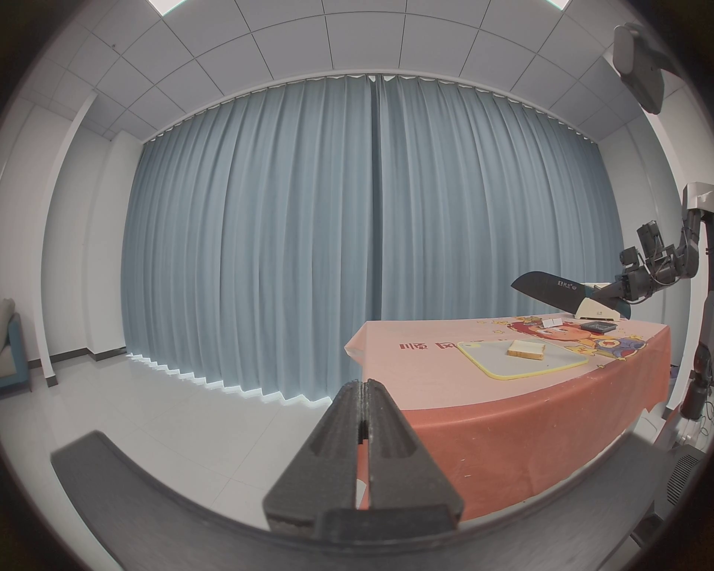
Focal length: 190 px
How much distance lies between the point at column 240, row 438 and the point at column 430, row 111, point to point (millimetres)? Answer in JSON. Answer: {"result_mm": 2757}
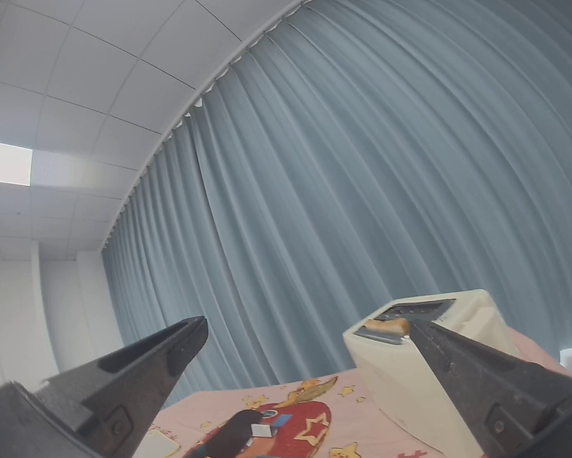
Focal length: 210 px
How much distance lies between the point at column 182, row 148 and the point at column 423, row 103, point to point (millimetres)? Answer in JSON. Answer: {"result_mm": 1941}
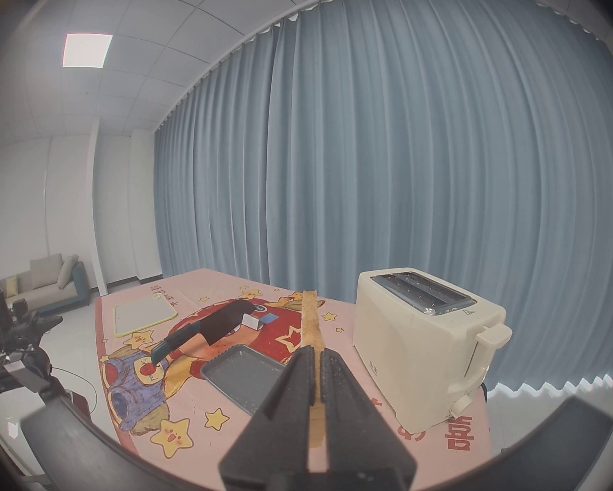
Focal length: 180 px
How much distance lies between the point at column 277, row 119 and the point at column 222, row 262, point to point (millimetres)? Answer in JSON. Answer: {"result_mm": 1364}
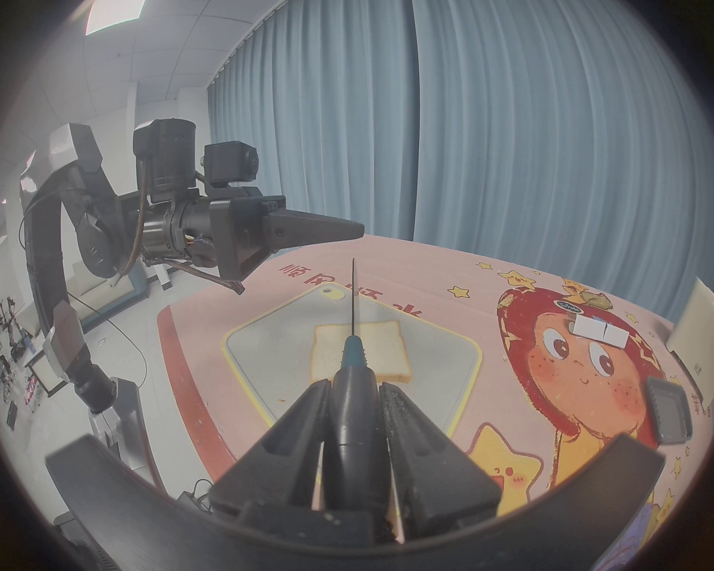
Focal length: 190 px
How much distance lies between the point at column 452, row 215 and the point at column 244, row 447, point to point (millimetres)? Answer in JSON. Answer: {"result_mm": 1061}
